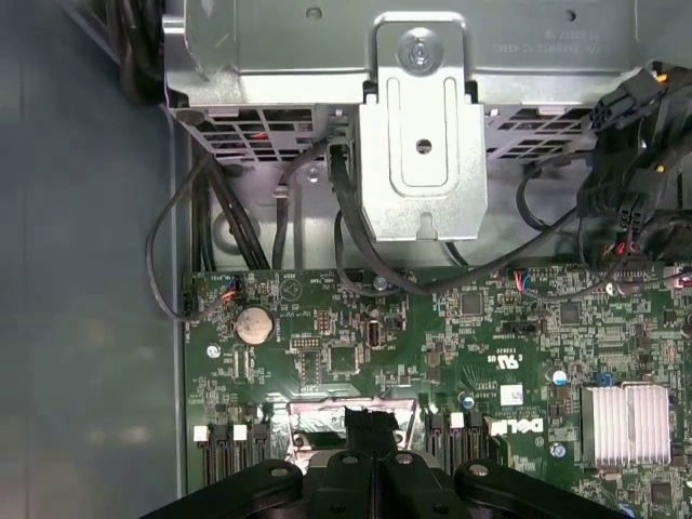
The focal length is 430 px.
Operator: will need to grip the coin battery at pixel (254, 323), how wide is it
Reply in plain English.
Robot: 2.2 centimeters or so.
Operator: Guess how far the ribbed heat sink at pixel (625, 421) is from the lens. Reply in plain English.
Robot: Looks like 24.2 centimeters.
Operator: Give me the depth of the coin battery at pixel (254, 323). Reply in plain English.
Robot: 23.7 centimeters or so.
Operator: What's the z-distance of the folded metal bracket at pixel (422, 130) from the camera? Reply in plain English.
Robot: The folded metal bracket at pixel (422, 130) sits about 16.5 centimeters away.
